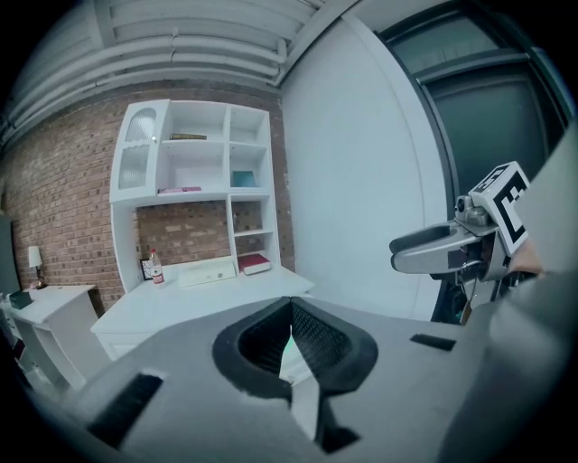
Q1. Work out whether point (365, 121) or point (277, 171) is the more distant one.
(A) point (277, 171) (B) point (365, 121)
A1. A

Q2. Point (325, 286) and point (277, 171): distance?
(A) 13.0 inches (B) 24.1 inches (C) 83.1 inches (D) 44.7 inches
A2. D

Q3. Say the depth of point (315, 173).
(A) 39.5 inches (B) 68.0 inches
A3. A

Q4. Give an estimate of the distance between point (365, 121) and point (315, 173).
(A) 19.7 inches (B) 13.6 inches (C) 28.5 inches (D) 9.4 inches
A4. A

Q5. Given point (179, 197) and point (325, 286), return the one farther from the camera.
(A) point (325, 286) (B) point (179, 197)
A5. A

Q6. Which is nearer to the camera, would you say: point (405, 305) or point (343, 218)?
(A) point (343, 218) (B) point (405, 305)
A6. B

